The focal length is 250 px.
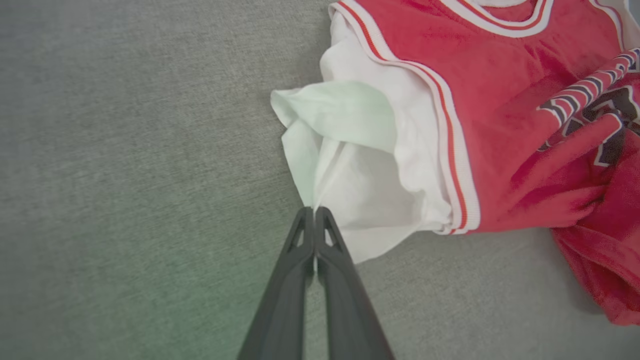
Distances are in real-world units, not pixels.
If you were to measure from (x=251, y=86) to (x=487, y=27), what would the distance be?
190 mm

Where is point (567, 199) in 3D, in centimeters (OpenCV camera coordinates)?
(17.2, 0.6, 16.3)

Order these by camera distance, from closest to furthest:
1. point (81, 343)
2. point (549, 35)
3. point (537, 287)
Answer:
point (81, 343)
point (537, 287)
point (549, 35)

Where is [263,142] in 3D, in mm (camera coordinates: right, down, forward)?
(-32, -28, 137)

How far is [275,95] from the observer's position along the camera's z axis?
0.14 meters

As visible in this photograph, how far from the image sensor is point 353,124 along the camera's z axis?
0.12 m

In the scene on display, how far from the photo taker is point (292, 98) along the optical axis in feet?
0.40

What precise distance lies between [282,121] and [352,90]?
43 millimetres

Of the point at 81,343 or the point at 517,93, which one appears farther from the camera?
the point at 517,93

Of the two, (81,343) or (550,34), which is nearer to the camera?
(81,343)

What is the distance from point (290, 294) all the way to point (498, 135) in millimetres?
159

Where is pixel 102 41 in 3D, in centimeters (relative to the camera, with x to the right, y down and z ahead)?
(-12.1, -8.4, 12.9)

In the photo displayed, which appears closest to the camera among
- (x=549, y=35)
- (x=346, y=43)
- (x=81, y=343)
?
(x=81, y=343)

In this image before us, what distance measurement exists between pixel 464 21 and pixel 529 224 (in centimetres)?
15.6

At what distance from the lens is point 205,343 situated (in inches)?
4.61

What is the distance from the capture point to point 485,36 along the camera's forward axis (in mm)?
182

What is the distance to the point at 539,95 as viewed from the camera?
0.596 feet

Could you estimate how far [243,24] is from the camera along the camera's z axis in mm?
150

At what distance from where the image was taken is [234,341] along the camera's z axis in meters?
0.12

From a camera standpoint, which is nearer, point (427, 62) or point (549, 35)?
point (427, 62)

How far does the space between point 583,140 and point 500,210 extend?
0.323ft

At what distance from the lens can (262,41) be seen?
0.15 meters

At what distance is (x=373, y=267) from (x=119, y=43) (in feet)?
0.63
